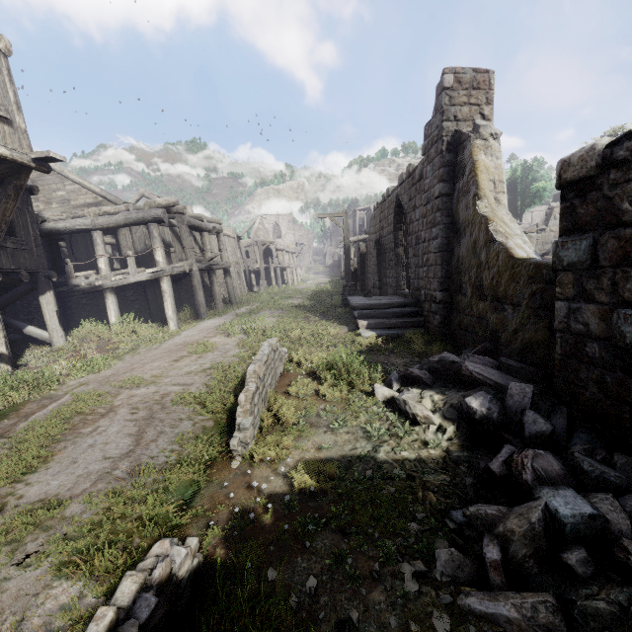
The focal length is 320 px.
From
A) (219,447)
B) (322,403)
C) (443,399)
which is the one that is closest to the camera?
(219,447)

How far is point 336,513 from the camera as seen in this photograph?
358cm

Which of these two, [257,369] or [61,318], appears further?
[61,318]

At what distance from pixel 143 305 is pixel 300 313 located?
7713mm

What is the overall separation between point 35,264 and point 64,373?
475 cm

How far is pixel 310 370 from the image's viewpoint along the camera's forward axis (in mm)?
7594

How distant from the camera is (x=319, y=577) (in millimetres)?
2947

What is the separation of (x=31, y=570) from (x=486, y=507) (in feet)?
14.6

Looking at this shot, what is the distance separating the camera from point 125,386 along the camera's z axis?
6.95 m

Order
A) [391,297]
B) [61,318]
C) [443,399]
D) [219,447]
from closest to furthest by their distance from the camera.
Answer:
[219,447], [443,399], [391,297], [61,318]

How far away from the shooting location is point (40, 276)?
10.8 m

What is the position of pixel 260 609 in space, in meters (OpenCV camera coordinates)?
(-0.48, 2.53, 2.73)

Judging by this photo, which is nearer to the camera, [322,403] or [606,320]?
[606,320]

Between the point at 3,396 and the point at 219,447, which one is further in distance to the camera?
the point at 3,396

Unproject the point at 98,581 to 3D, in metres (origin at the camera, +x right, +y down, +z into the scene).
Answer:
(-1.97, 2.40, 2.86)

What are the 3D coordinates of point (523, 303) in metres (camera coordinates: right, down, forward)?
(3.67, -0.22, 5.58)

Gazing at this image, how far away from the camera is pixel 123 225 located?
12.6m

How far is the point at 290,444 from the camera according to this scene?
4.71 meters

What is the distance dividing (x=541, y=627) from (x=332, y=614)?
1578mm

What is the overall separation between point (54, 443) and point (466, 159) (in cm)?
982

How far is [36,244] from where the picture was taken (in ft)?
34.9

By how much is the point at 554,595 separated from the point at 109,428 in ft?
19.9

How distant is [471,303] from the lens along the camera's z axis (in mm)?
7512
